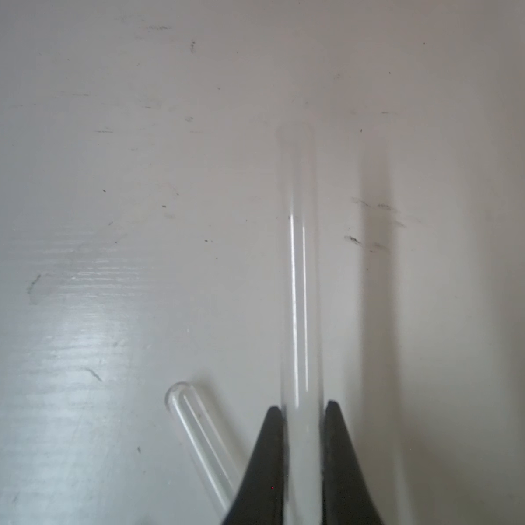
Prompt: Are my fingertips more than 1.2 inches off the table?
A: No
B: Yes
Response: B

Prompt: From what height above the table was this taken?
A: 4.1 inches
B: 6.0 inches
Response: B

